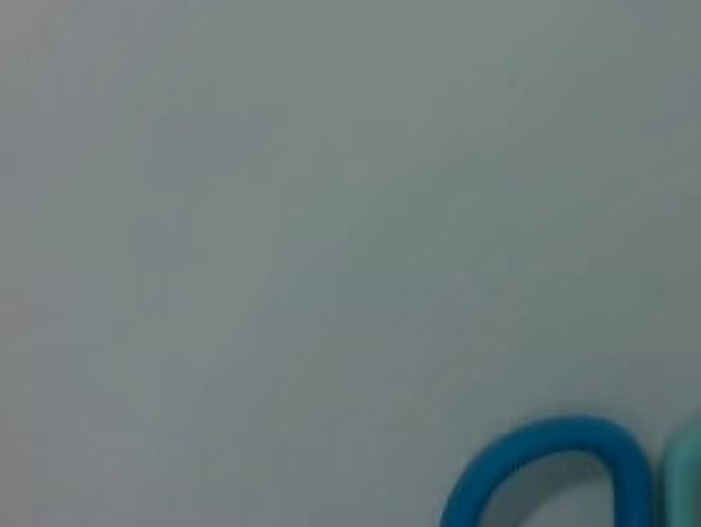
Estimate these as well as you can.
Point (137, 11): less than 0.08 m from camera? No
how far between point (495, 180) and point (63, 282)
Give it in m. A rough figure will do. About 0.06 m apart.
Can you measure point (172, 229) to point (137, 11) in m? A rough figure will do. They're about 0.03 m apart.
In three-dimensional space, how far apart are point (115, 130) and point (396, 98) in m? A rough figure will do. Close to 0.04 m.
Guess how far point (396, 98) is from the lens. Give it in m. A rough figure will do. It's roughly 0.19 m from the lens.
